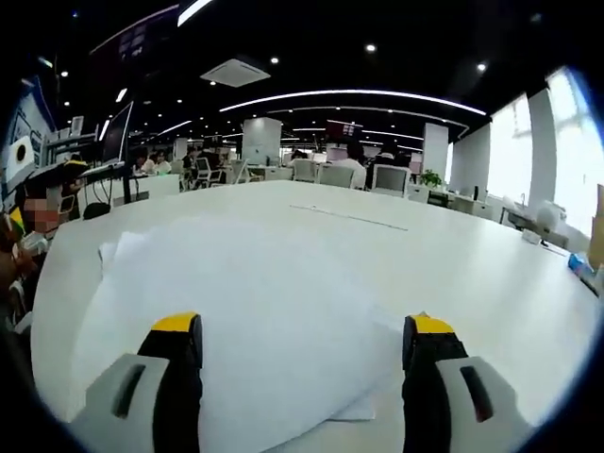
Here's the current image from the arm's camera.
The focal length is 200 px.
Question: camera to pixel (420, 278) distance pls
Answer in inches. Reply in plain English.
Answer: In this image, the depth of pixel (420, 278) is roughly 8.0 in.

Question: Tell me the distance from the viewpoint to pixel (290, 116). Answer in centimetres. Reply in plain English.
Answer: The distance from the camera to pixel (290, 116) is 524.4 cm.

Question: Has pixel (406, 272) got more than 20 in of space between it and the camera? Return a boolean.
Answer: False

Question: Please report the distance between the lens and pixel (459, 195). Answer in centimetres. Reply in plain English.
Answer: The range from the camera to pixel (459, 195) is 240.7 cm.

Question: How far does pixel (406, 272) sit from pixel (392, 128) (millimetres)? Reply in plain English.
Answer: In the real scene, pixel (392, 128) and pixel (406, 272) are separated by 6449 mm, point to point.

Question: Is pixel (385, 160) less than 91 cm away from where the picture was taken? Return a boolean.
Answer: False

